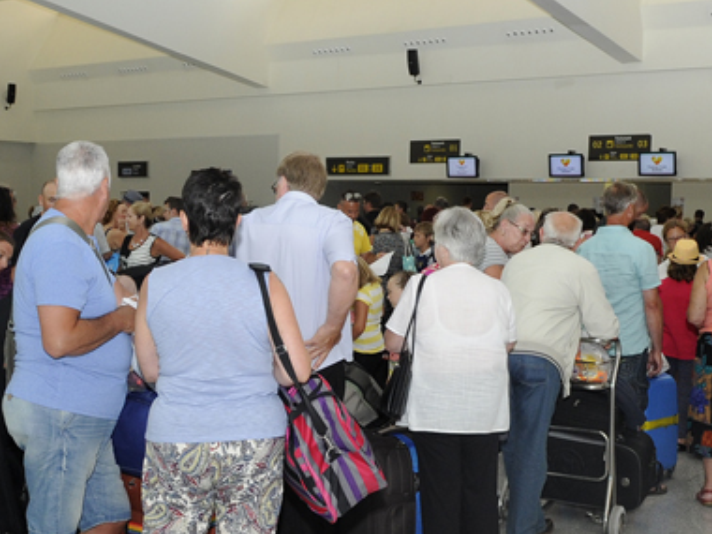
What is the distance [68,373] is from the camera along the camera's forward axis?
3.26 m

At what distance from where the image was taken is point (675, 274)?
647 cm

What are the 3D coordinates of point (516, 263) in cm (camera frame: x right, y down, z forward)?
(74, -2, 470)

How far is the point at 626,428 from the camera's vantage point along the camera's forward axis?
513cm

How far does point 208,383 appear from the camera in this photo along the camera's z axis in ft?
9.42

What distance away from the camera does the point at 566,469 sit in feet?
16.3

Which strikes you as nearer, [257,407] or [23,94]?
[257,407]

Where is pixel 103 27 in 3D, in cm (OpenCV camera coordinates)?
(-370, -352, 1576)

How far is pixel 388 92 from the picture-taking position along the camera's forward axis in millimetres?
18083

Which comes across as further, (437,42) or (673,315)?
(437,42)

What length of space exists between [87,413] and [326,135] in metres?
15.8

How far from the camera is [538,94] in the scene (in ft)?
53.9

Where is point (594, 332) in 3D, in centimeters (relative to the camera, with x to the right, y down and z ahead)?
(109, 30, 458)

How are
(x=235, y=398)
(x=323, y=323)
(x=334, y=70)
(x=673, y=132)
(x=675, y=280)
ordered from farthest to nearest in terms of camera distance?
1. (x=334, y=70)
2. (x=673, y=132)
3. (x=675, y=280)
4. (x=323, y=323)
5. (x=235, y=398)

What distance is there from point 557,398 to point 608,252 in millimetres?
1117

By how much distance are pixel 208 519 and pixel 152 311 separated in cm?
63

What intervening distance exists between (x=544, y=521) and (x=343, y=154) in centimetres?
1411

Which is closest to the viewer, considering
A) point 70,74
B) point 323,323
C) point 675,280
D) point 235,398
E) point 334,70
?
point 235,398

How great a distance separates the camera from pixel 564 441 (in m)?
4.98

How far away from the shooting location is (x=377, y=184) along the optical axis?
18.9 metres

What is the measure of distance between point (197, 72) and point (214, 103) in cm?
74

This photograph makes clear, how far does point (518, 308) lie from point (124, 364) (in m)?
1.88

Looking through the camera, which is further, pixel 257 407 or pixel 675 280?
pixel 675 280
